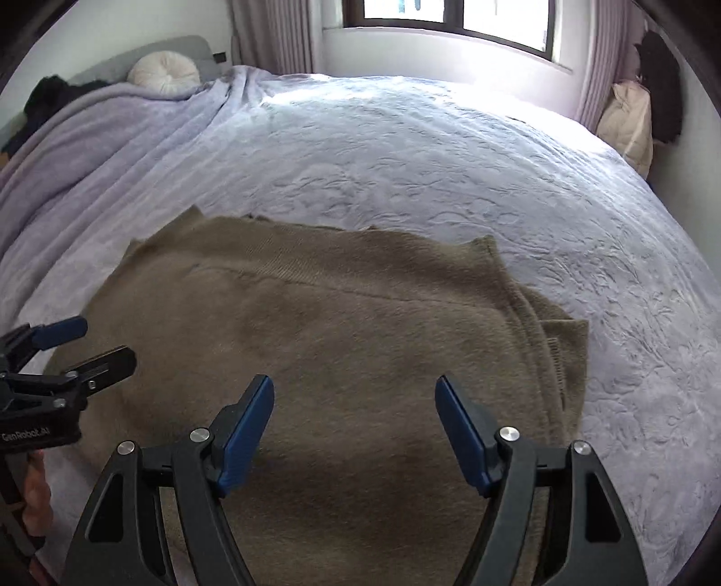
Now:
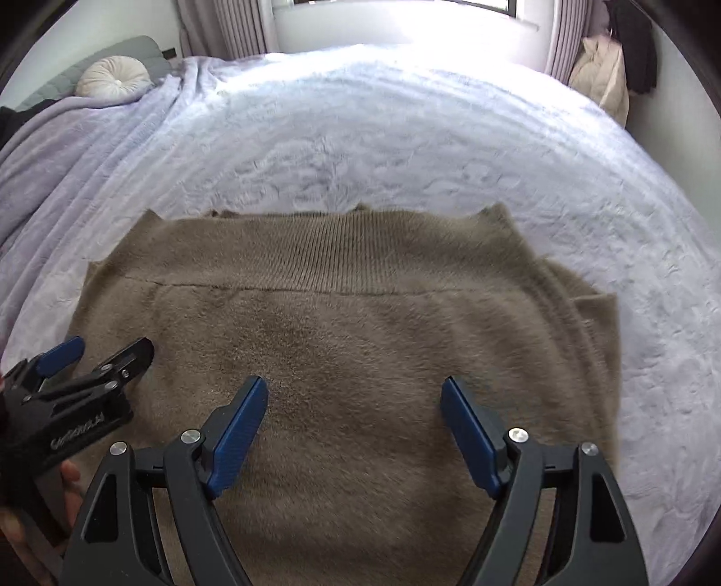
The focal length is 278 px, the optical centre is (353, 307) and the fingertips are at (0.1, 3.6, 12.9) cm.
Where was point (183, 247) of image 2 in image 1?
[219, 240]
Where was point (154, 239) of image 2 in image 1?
[194, 230]
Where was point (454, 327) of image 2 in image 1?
[427, 325]
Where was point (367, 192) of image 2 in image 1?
[382, 217]
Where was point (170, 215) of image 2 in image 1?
[210, 212]
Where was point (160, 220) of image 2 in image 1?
[201, 215]
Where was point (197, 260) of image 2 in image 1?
[230, 252]
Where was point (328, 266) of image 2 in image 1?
[338, 270]
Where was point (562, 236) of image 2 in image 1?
[548, 270]
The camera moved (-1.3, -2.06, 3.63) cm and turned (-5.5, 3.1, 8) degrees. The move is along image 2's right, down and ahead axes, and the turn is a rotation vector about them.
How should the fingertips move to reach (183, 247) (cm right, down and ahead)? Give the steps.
Match in image 1: (219, 240)
Lens distortion: too large to triangulate
Estimated depth ~ 19.3 cm
Right of the camera ~ -14.0 cm
Down from the camera ~ -4.9 cm
Offset = (right, down, depth) - fingertips = (-14.0, -4.9, 19.3) - (0.1, 3.6, 12.9) = (-14.1, -8.5, 6.4) cm
Between the fingers? no
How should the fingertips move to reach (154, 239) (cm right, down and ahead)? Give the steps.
Match in image 1: (194, 230)
Lens distortion: too large to triangulate
Estimated depth ~ 20.2 cm
Right of the camera ~ -18.3 cm
Down from the camera ~ -6.3 cm
Offset = (right, down, depth) - fingertips = (-18.3, -6.3, 20.2) - (0.1, 3.6, 12.9) = (-18.4, -9.9, 7.3) cm
Between the fingers? no
